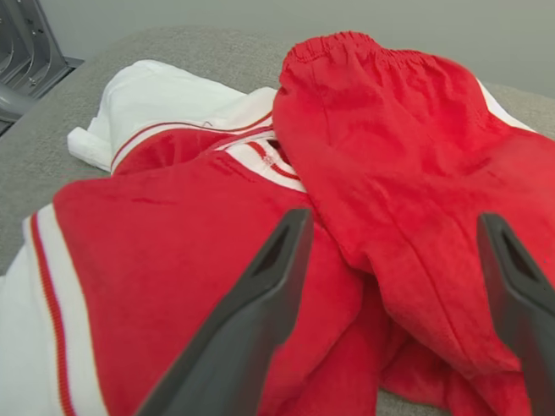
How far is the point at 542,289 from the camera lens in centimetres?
7.2

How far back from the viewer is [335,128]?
0.216 m

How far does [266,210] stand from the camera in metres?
0.165

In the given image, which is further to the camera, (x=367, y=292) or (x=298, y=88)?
(x=298, y=88)

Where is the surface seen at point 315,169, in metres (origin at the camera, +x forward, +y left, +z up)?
(0.178, -0.017, 0.017)

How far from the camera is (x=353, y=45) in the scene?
0.797 feet

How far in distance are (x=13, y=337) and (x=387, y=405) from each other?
0.135 metres

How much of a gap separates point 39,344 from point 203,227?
0.057m

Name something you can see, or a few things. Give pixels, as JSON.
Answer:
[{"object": "garment", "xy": [381, 164]}]

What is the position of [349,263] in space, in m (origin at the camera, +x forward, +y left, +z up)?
(0.154, -0.027, -0.021)

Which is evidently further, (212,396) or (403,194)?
(403,194)

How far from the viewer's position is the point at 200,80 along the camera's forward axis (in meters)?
0.310

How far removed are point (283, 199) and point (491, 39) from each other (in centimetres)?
50.4

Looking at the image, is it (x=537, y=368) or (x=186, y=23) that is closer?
(x=537, y=368)

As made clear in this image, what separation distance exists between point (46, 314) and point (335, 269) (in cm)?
9.1

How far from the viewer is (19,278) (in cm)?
14.8

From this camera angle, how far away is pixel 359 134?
210 mm

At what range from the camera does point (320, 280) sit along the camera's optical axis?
0.497ft
